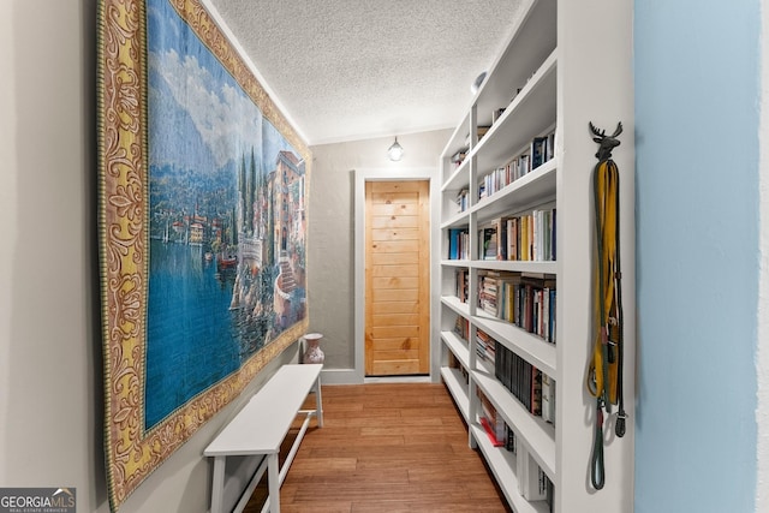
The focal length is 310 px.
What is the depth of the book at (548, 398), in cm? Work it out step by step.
Edge pixels: (548, 376), (548, 422)
Actual span ~ 20.0 cm
Span in pixels = 422 - 376 = 46 px
Depth = focal length * actual span / span in pixels = 310 * 20.0 / 46 = 134.8 cm
